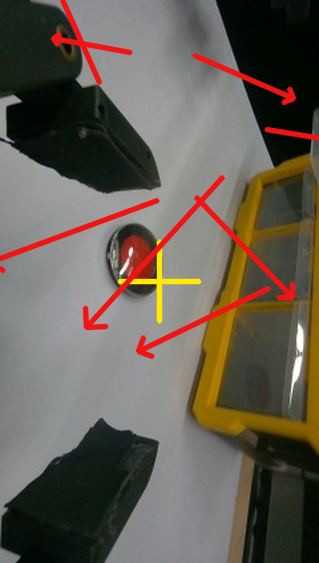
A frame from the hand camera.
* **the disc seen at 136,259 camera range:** 23.7 centimetres.
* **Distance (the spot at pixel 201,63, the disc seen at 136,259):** 33.3 centimetres.
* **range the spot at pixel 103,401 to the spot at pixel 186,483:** 14.0 centimetres.
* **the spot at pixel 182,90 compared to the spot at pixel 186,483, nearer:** The spot at pixel 186,483.
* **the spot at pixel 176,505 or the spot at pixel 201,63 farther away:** The spot at pixel 201,63.
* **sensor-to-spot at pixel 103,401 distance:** 20.7 centimetres.
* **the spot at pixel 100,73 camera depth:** 23.9 centimetres.
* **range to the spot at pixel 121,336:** 22.8 centimetres.
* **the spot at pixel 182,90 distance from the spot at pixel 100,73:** 14.3 centimetres.
